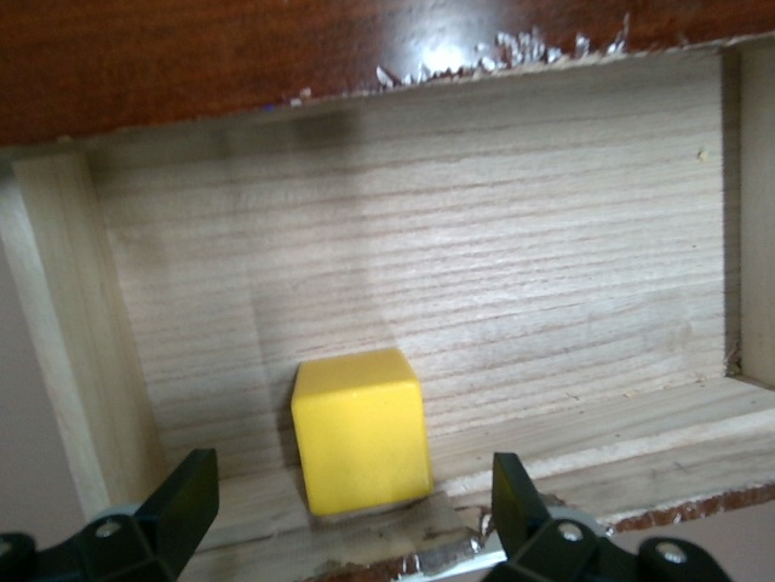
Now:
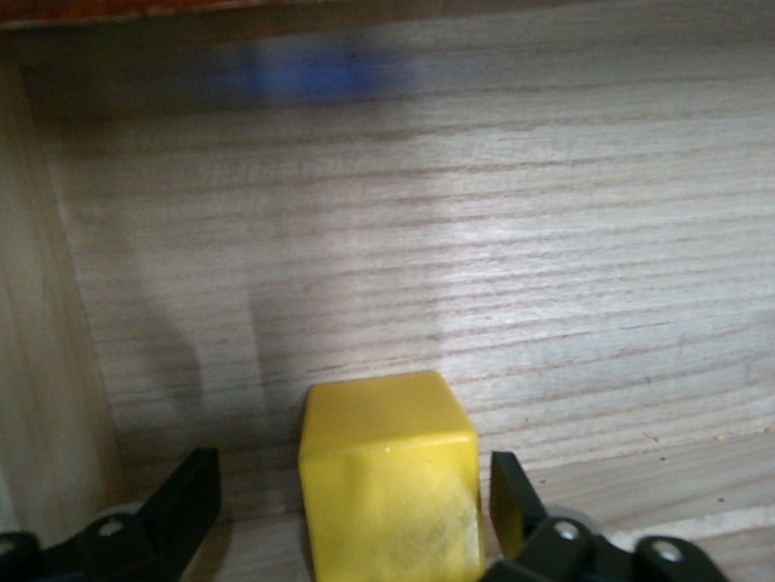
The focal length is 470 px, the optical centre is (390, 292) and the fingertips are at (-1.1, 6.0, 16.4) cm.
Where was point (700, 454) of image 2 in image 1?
[611, 407]
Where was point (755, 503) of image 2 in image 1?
[641, 435]
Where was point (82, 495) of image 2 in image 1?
[129, 449]
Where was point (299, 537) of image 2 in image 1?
[295, 480]
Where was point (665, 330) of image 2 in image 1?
[576, 310]
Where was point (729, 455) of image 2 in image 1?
[632, 406]
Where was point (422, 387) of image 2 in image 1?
[384, 357]
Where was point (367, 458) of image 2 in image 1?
[340, 401]
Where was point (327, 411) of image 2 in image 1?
[312, 376]
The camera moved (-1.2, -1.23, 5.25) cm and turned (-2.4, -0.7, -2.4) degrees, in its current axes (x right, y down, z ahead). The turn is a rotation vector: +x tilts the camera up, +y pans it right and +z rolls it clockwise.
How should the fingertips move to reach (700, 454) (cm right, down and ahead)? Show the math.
Same point in image 1: (611, 407)
Lens distortion: small
Corrected for the turn = (611, 407) rotated by (2.4, 0.7, 2.4) degrees = (611, 396)
Parallax in x = 611 - 700 = -89 px
Pixels from centre = 611 - 390 = 221 px
Depth = (focal length × move right - pixels from centre × move ahead) / parallax = (470 × (-1.2) - 221 × 5.25) / (-89) = (-564 - 1160.25) / (-89) = -1724.25 / (-89) = 19.4 cm
Right of the camera ≈ 13.0 cm
Down from the camera ≈ 6.7 cm
Offset = (right, down, depth) - fingertips = (13.0, 6.7, 19.4) - (-1.1, 6.0, 16.4) = (14.1, 0.7, 3.0) cm
Would closing now pinch that exact spot? no
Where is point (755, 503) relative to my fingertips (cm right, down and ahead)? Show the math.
Same point in image 1: (641, 435)
Lens distortion: small
Corrected for the turn = (641, 435) rotated by (2.4, 0.7, 2.4) degrees = (640, 425)
Parallax in x = 640 - 755 = -115 px
Pixels from centre = 640 - 390 = 250 px
Depth = (focal length × move right - pixels from centre × move ahead) / parallax = (470 × (-1.2) - 250 × 5.25) / (-115) = (-564 - 1312.5) / (-115) = -1876.5 / (-115) = 16.3 cm
Right of the camera ≈ 12.8 cm
Down from the camera ≈ 7.4 cm
Offset = (right, down, depth) - fingertips = (12.8, 7.4, 16.3) - (-1.1, 6.0, 16.4) = (13.9, 1.4, -0.1) cm
Would closing now pinch that exact spot? no
